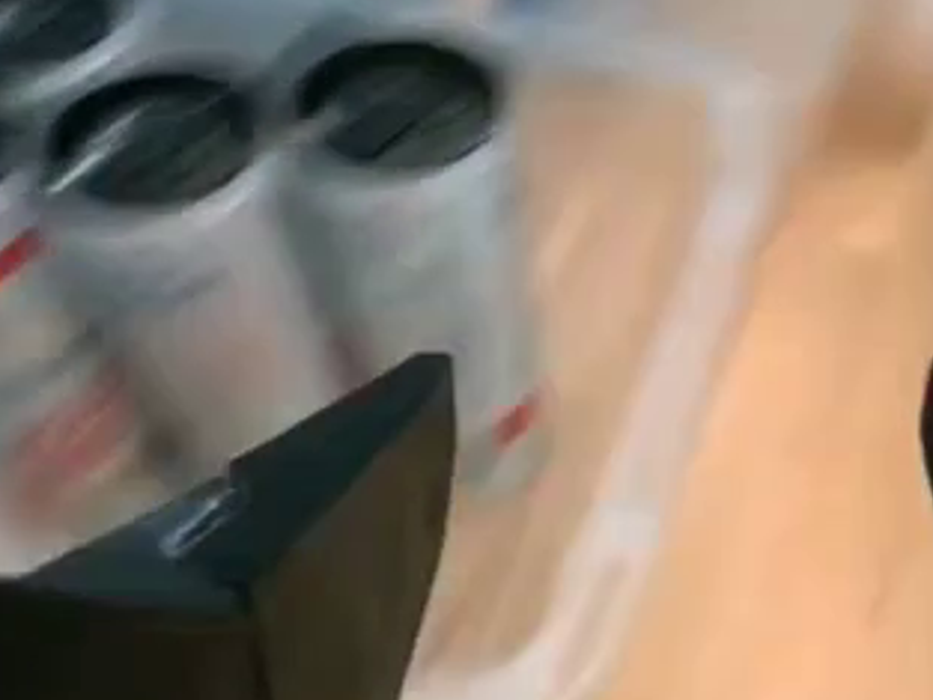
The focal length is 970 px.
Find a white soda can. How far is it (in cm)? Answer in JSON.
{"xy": [162, 186], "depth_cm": 22.8}
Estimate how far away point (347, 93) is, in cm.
24.5
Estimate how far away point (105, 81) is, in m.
0.252
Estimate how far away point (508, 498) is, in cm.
34.7
